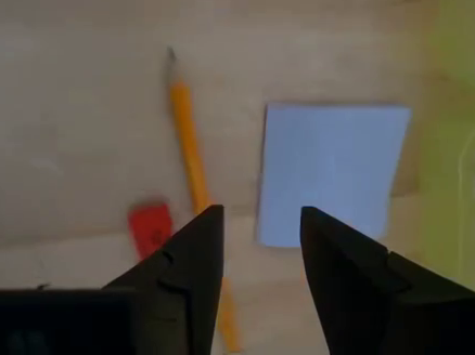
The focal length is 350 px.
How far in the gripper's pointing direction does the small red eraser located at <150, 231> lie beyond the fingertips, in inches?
About 1.9 in.
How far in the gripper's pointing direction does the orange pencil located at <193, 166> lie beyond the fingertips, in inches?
About 2.3 in.
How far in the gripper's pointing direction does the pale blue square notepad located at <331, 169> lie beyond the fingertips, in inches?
About 3.1 in.
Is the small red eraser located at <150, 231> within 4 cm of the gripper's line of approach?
no
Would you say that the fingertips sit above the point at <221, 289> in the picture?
Yes.
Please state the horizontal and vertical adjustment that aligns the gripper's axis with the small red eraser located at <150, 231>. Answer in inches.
The in-plane displacement from the gripper axis to the small red eraser located at <150, 231> amounts to 2.0 in left and 1.2 in down.
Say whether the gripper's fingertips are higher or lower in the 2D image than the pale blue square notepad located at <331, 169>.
In the 2D image, the gripper's fingertips appear lower than the pale blue square notepad located at <331, 169>.
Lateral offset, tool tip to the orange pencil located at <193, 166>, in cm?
Looks like 2.9 cm left.
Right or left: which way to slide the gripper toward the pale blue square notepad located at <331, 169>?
It's right for the pale blue square notepad located at <331, 169>.
